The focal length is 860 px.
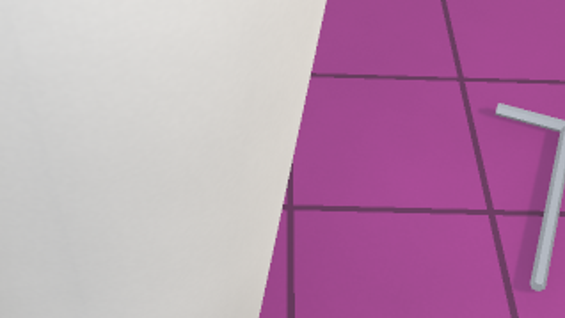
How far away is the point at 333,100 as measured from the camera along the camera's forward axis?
0.696 ft

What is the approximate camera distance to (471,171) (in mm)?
197

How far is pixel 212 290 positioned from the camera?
0.120 metres

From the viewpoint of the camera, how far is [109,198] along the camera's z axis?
9.3cm

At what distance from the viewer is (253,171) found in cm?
10.6

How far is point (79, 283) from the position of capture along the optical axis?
105 mm
